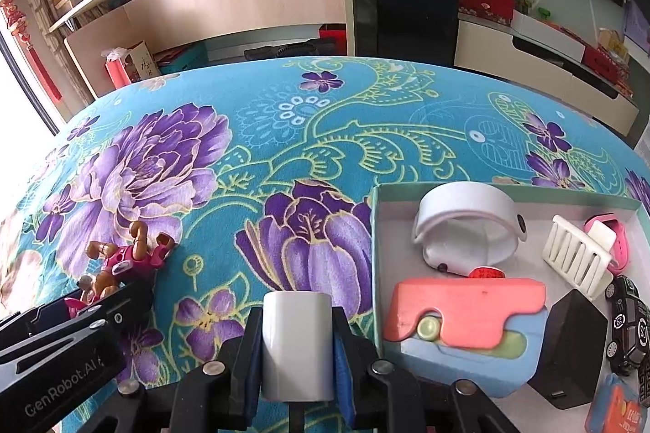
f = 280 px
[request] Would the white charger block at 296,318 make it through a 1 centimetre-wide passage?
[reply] No
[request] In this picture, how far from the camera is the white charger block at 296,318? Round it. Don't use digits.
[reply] Ten centimetres
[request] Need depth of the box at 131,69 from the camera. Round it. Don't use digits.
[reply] Ninety-five centimetres
